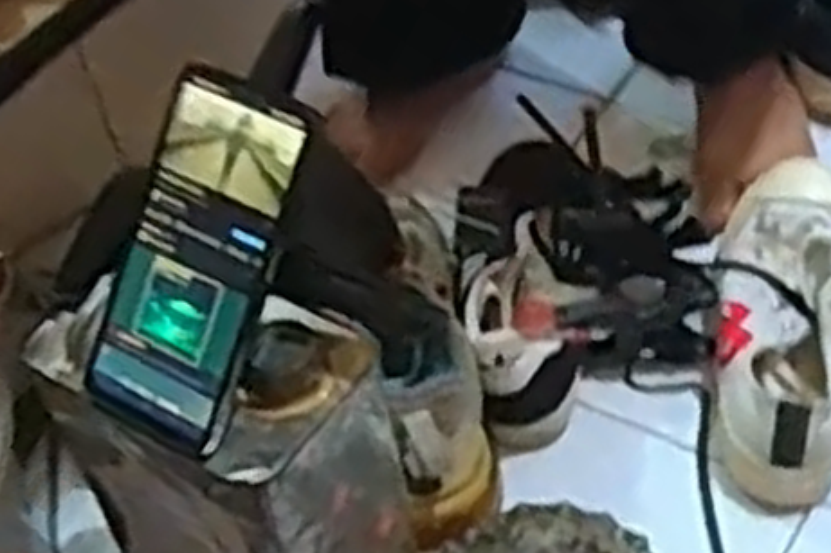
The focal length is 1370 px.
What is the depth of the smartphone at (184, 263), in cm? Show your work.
Edges: (251, 88), (140, 431)
Physical size across the line of sight ≈ 16.5 cm
Apparent size = √((251 - 140)² + (431 - 88)²) = 361 px
Distance from the camera = focal length · physical size / apparent size = 1370 · 16.5 / 361 = 62.6 cm
